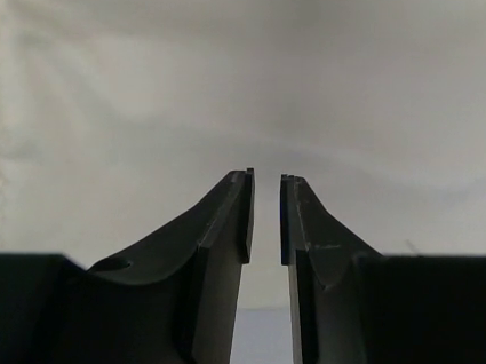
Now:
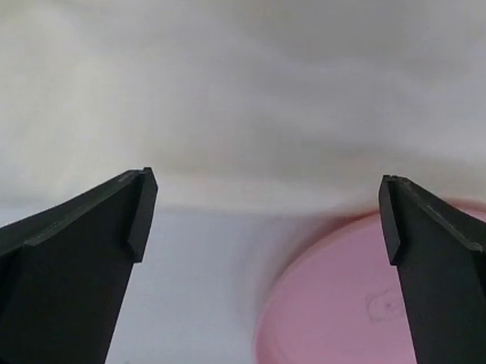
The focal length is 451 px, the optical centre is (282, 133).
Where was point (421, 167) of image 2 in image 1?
hidden
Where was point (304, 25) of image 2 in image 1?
[362, 189]
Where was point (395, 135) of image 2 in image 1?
hidden
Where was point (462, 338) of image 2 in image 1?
on the gripper
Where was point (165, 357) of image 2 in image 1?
out of view
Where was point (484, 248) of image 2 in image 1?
on the gripper
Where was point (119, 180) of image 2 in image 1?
on the gripper
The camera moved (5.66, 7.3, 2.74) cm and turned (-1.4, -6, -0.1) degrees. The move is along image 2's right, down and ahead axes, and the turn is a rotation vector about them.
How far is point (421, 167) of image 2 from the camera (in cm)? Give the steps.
Match in image 1: hidden, so can't triangulate
Depth by eye ≈ 24.9 cm
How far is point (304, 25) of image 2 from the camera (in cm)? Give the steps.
Match in image 1: (362, 189)
Lens distortion: small
With the camera's turn undone = (362, 189) rotated by (1.4, 6, 0.1) degrees = (411, 179)
Parallax in y = 179 - 25 = 154 px
Pixels from centre = 179 - 133 = 46 px
Depth = (focal length · move down - pixels from centre · move ahead) / parallax = (451 · 7.3 - 46 · 2.74) / 154 = (3292.3 - 126.04) / 154 = 3166.26 / 154 = 20.6 cm
